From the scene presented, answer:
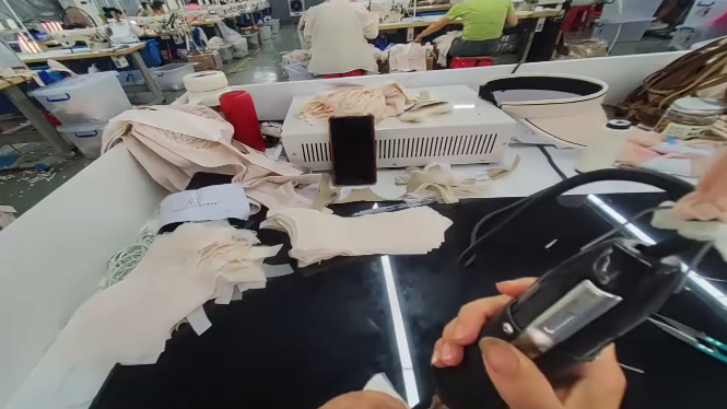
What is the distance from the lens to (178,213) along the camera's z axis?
46.9 centimetres

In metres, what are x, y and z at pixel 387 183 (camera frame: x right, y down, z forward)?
(0.039, -0.050, 0.605)

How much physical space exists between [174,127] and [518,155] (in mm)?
599

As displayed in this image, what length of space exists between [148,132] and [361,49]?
8.074 ft

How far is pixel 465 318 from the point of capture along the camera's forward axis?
20.6cm

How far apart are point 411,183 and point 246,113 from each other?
37.1 centimetres

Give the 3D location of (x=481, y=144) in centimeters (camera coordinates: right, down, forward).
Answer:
(20.4, -14.1, 63.1)

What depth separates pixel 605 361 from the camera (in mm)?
189

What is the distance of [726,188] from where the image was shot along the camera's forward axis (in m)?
0.11

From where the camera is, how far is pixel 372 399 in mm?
258

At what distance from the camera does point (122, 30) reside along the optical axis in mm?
2566

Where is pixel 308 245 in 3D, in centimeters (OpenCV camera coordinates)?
(-7.0, 6.9, 41.8)

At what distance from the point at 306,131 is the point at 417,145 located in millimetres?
198

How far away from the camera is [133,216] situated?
0.49 metres

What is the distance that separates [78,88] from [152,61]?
4.640ft

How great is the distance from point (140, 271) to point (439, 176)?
47.5 centimetres

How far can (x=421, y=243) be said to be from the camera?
0.46 meters

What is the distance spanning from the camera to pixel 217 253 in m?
0.39
